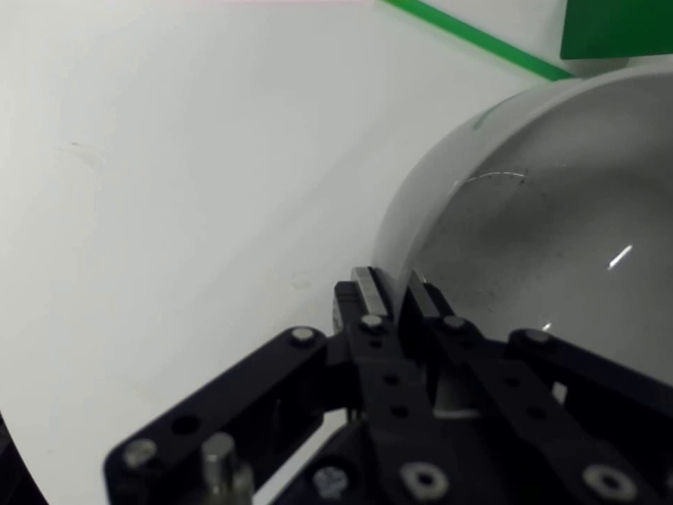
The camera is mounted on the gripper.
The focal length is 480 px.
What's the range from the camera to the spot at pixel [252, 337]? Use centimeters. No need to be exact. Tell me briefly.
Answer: Close to 36 centimetres.
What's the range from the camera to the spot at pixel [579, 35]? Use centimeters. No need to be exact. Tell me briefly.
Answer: Close to 31 centimetres.
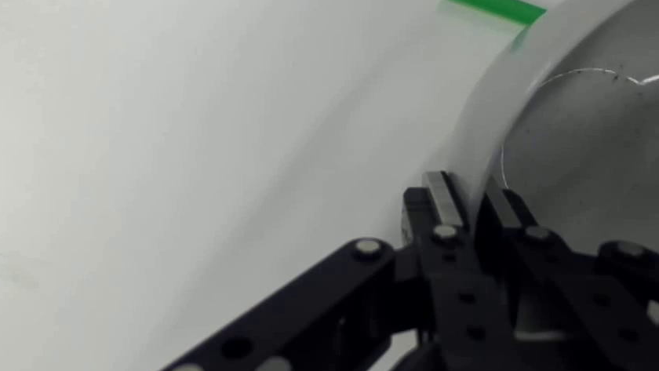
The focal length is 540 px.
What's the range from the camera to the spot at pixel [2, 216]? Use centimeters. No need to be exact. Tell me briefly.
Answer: Close to 22 centimetres.
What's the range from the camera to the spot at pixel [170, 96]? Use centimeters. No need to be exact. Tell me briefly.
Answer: Close to 21 centimetres.
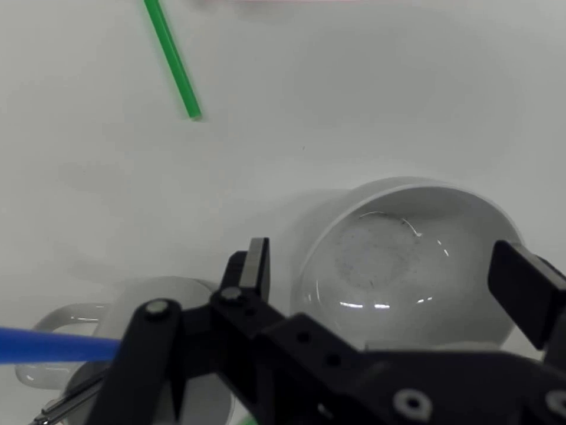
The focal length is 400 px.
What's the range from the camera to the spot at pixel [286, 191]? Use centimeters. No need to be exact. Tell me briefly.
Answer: Close to 29 centimetres.
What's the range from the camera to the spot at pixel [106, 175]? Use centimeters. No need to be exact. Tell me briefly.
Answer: Close to 28 centimetres.
